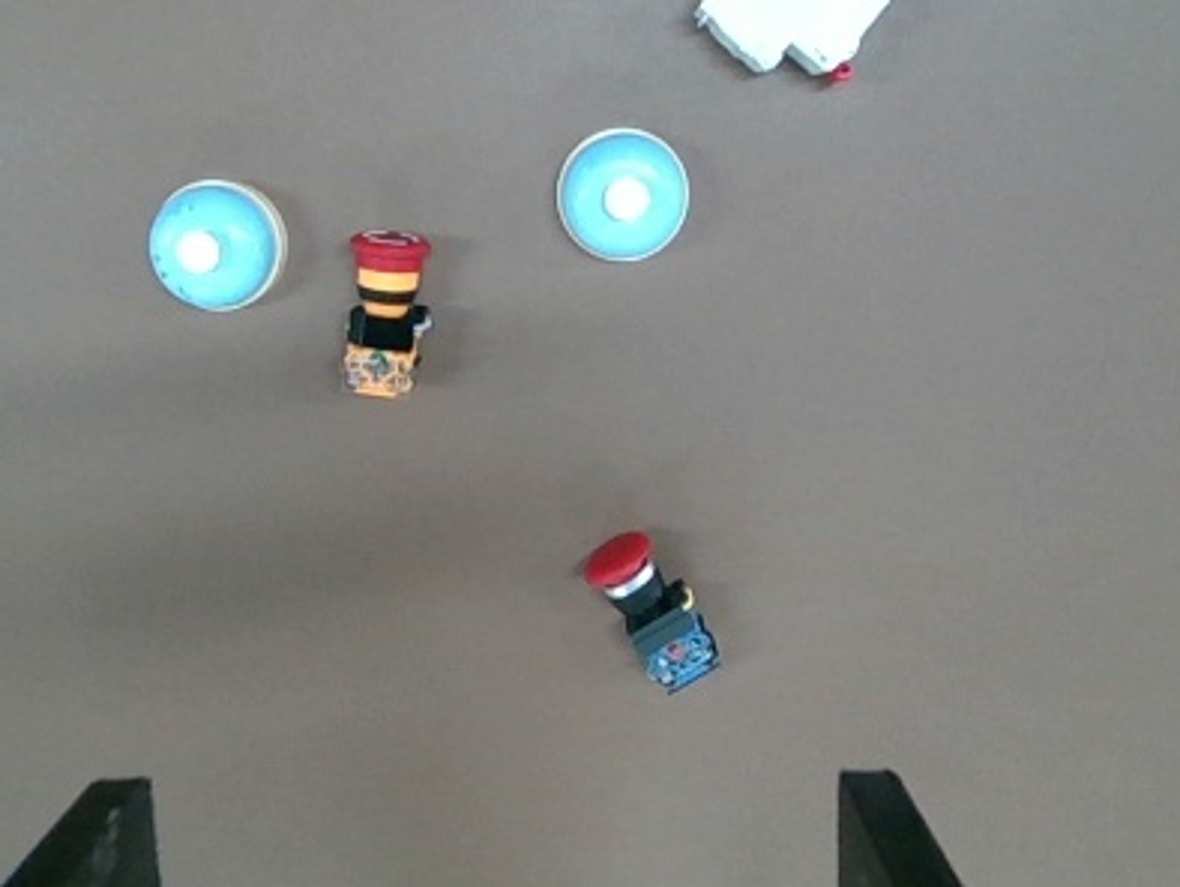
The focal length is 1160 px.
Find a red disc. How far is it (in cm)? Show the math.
Position in the image: (621, 555)
Opposite edges: (589, 578), (650, 541)
Apparent span = √((650 − 589)² + (578 − 541)²) = 71 px
True span ≈ 3.6 cm
Distance from the camera = focal length × true span ÷ apparent span = 1160 × 3.6 ÷ 71 = 58.8 cm
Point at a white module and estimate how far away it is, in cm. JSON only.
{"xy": [801, 1], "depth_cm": 52.0}
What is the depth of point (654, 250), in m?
0.551
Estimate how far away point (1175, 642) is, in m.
0.613
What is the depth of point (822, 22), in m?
0.521
